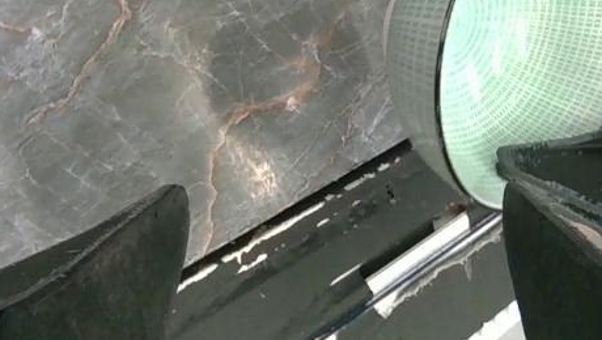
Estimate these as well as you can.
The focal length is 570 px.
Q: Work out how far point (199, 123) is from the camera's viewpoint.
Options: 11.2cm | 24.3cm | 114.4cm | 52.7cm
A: 24.3cm
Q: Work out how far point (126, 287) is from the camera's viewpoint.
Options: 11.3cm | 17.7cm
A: 11.3cm
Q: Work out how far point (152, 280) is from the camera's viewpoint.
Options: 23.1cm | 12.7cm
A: 12.7cm
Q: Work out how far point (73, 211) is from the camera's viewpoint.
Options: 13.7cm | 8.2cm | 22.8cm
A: 22.8cm
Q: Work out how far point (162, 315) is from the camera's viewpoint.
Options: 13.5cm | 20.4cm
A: 13.5cm
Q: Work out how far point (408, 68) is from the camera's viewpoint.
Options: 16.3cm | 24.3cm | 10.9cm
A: 16.3cm
